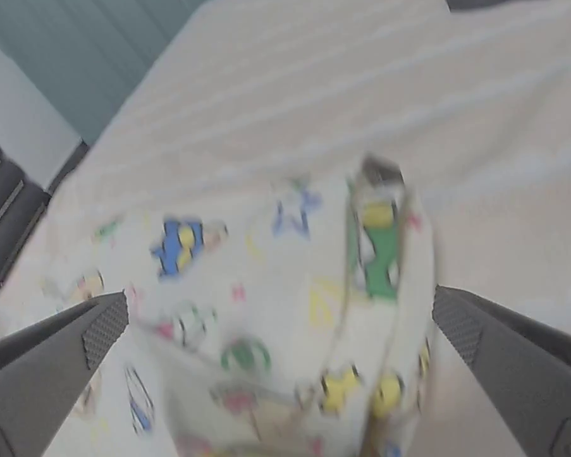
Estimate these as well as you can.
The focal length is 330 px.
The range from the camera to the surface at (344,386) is twelve centimetres.
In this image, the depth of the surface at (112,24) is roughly one hundred thirty-three centimetres.
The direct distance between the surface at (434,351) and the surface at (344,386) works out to five centimetres.
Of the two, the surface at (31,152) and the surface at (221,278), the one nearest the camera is the surface at (221,278).
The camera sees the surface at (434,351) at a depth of fourteen centimetres.
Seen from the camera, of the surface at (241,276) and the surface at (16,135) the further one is the surface at (16,135).
